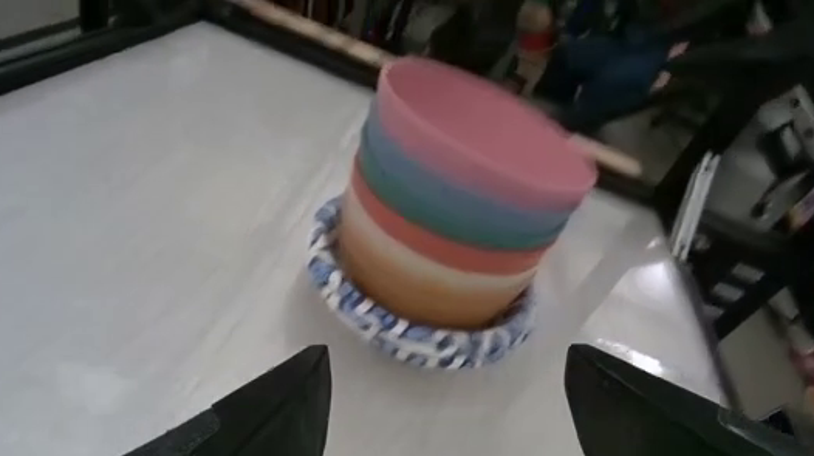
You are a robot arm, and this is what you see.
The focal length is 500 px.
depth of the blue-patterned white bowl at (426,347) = 323mm.
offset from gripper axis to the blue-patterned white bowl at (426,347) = 5mm to the right, 93mm down.
